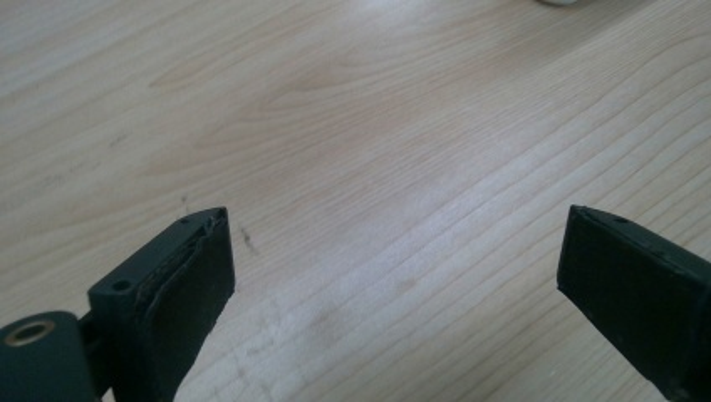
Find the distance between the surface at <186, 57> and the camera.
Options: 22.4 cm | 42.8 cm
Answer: 22.4 cm
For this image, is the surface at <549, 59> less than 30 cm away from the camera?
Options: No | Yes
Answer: Yes
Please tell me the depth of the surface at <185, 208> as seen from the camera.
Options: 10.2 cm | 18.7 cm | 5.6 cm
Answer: 18.7 cm
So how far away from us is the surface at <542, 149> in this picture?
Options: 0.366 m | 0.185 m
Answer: 0.185 m
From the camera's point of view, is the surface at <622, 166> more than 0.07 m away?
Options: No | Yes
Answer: Yes
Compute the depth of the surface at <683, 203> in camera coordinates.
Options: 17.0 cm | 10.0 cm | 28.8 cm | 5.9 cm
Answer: 17.0 cm
